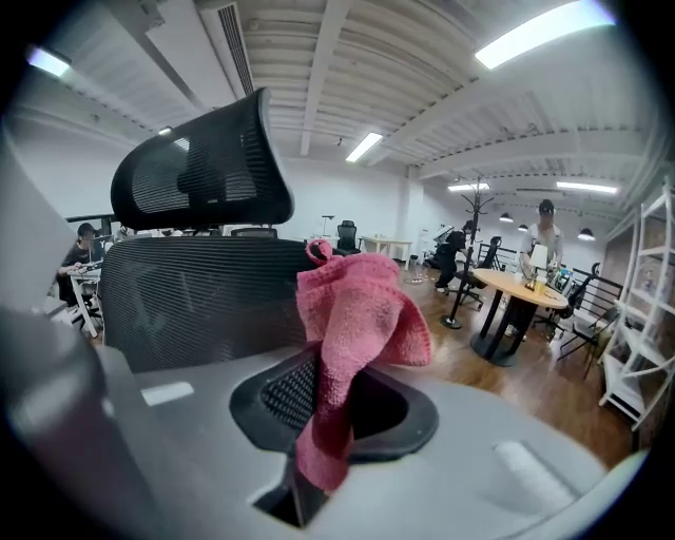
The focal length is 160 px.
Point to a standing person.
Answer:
(544, 244)

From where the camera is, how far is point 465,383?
2.836 feet

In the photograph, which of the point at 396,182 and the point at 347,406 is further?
the point at 396,182

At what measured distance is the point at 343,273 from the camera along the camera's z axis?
0.108 m

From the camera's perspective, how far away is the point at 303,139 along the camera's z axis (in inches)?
98.23

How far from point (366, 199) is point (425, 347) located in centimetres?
412.1

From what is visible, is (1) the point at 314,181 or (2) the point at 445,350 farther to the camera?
(1) the point at 314,181

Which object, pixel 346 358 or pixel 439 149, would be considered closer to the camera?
pixel 346 358

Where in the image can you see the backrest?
[201,295]

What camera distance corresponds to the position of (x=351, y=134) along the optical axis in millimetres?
2638

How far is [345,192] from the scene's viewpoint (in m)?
3.614

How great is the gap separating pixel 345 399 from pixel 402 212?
15.223 ft

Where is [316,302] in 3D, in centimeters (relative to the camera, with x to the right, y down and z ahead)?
(-1.5, 2.6, 11.1)

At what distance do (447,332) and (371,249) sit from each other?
8.260 feet

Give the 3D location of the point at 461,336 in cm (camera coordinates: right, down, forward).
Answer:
(135.0, 78.2, 140.9)

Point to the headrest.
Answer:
[206, 174]

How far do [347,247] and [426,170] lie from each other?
9.608 feet

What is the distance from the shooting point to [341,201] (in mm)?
3645

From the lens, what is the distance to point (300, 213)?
11.332 feet

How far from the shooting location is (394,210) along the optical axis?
4.026 meters
